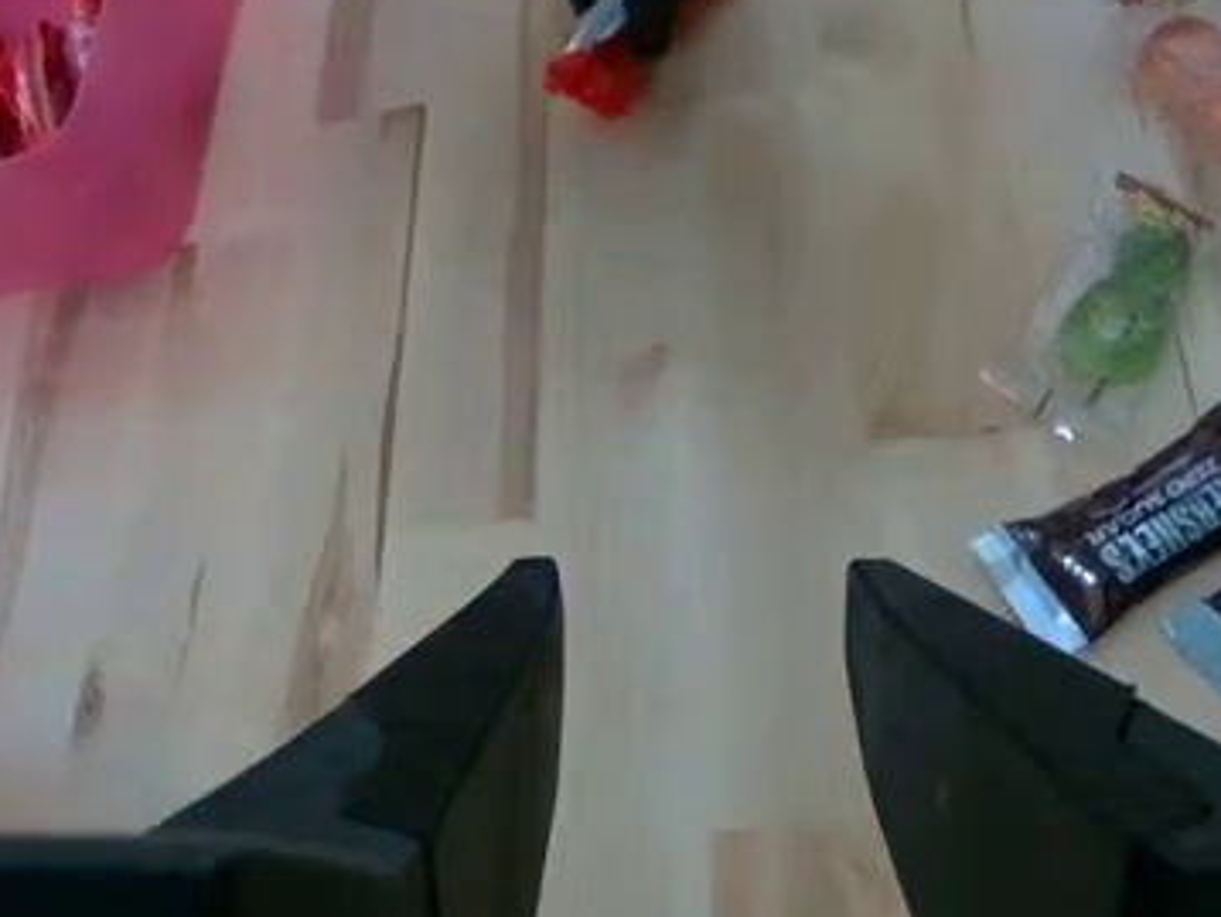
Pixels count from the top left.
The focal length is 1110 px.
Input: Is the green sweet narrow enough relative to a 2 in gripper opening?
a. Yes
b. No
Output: a
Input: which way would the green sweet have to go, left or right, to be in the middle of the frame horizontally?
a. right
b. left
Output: b
